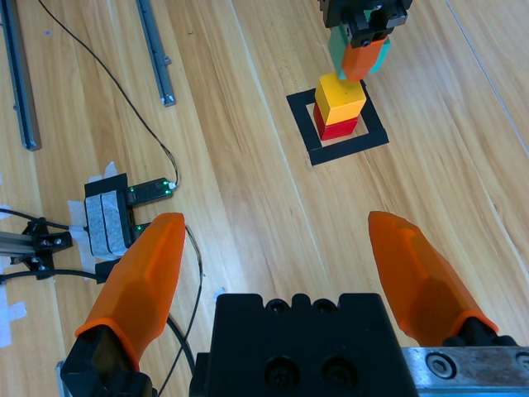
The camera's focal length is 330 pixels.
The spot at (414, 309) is 10.8 inches above the table.
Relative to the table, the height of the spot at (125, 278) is 11.4 inches.
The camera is 15.3 inches above the table.
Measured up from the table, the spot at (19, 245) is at 1.8 inches.
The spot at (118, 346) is 11.7 inches above the table.
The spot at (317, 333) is 12.2 inches above the table.
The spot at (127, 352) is 11.6 inches above the table.
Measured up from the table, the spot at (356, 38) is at 7.2 inches.
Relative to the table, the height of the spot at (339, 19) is 6.9 inches.
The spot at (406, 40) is 0.0 inches above the table.
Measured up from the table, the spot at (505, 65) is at 0.0 inches.
